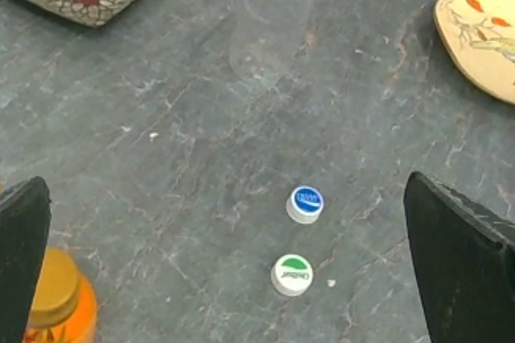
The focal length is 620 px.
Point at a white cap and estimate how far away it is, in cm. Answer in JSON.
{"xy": [293, 271], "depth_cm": 49.8}
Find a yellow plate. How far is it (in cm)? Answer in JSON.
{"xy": [511, 46], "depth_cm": 75.1}
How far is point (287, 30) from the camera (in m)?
0.581
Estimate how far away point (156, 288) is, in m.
0.478
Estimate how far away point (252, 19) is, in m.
0.572
